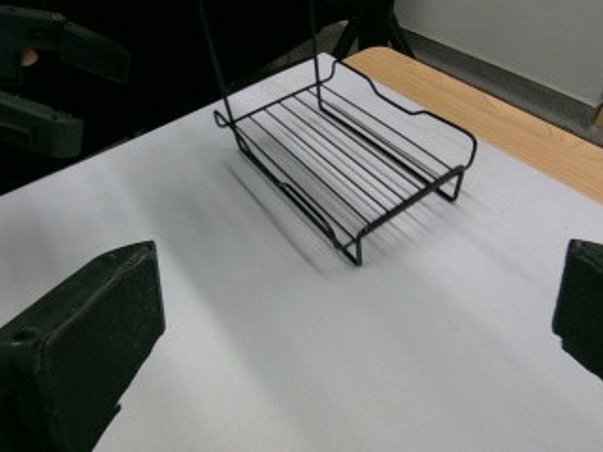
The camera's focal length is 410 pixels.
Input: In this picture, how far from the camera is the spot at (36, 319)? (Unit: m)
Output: Approx. 0.063 meters
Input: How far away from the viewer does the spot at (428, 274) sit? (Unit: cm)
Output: Approx. 30.6 centimeters
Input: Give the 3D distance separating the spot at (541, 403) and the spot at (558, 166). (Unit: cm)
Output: Approx. 24.4 centimeters
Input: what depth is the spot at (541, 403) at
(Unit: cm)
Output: Approx. 23.7 centimeters
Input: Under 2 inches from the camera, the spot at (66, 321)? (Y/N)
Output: N
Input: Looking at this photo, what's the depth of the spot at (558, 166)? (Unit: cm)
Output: Approx. 38.3 centimeters
